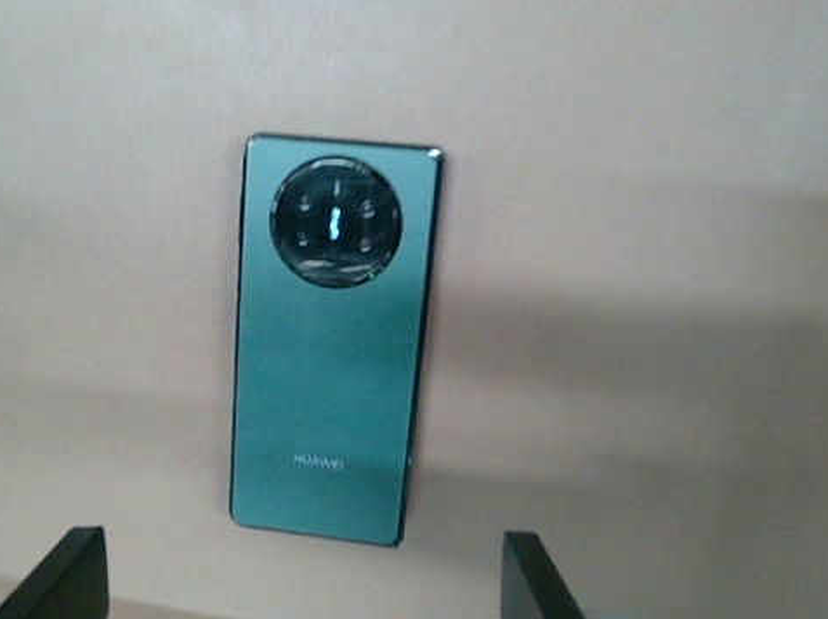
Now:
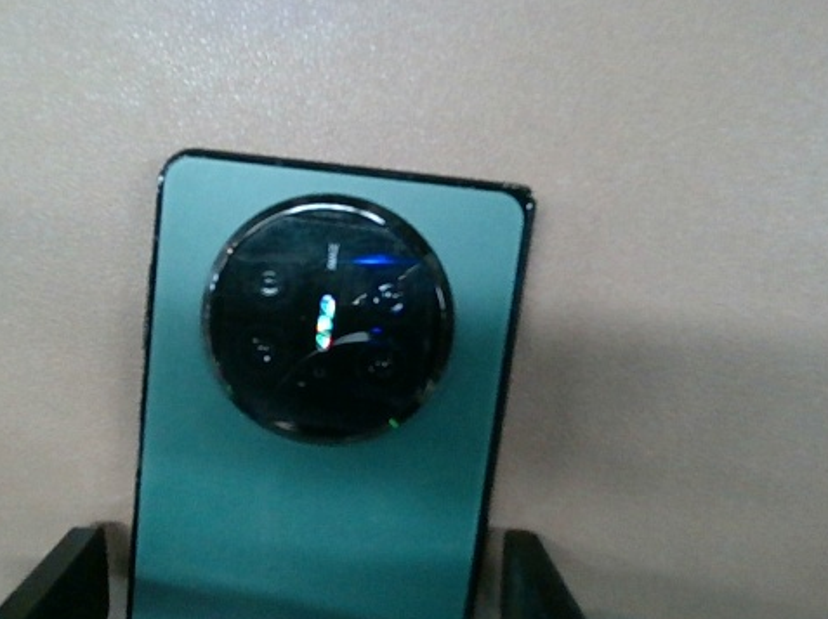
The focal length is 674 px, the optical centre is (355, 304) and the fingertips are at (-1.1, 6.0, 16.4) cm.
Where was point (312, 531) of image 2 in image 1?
[328, 343]
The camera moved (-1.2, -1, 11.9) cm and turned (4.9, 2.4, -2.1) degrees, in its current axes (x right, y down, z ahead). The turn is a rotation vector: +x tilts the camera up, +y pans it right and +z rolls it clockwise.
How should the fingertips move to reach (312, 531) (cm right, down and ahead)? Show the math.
Match in image 1: (328, 343)
Lens distortion: small
Without the rotation = (328, 343) rotated by (-4.9, -2.4, 2.1) degrees = (297, 400)
Parallax in y = 400 − 531 = -131 px
Pixels from centre = 400 − 304 = 96 px
Depth = (focal length × move down − pixels from centre × move ahead) / parallax = (674 × (-1) − 96 × 11.9) / (-131) = (-674 − 1142.4) / (-131) = -1816.4 / (-131) = 13.9 cm
Right of the camera = (x − centre x) × depth / focal length = (312 − 355) × 13.9 / 674 = -0.9 cm
Down from the camera = (y − centre y) × depth / focal length = (531 − 304) × 13.9 / 674 = 4.7 cm
From the fingertips = (right, down, depth) − fingertips = (-0.9, 4.7, 13.9) − (-1.1, 6.0, 16.4) = (0.2, -1.3, -2.5) cm
Between the fingers? maybe
